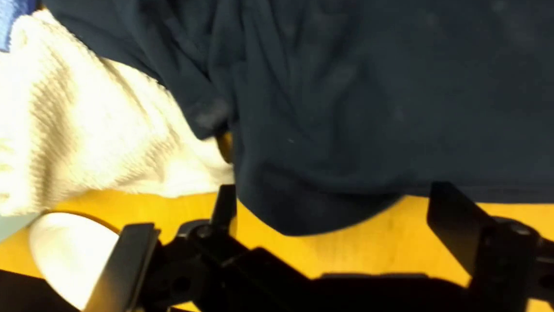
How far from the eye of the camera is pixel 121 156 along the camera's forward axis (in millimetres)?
269

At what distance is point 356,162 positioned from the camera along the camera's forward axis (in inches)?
9.12

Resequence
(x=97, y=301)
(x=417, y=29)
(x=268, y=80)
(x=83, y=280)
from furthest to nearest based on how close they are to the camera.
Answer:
(x=83, y=280) → (x=268, y=80) → (x=417, y=29) → (x=97, y=301)

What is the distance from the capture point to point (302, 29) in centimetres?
21.5

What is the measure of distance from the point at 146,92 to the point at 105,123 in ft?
0.120

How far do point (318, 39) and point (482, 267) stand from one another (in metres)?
0.159

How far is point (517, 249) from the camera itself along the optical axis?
0.338ft

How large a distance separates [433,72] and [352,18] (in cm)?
5.6

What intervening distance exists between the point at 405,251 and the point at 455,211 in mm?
150

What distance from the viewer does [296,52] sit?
22.0 centimetres

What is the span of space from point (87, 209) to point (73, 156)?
11.9cm

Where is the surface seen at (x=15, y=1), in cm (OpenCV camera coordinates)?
(-18.5, -10.9, 24.9)

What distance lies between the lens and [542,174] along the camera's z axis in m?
0.204

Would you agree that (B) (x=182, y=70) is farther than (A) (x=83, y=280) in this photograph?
No

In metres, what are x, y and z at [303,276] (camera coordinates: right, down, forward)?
(0.007, 0.030, 0.088)

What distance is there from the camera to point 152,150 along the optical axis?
0.901 feet

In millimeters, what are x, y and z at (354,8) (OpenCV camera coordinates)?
(44, -84, 204)

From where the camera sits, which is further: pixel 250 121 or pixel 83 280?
pixel 83 280

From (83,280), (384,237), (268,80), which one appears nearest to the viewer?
(268,80)

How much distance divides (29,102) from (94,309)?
19.8cm

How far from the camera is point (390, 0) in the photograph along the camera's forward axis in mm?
198

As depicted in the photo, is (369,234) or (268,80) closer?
(268,80)

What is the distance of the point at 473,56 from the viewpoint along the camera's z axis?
0.198m
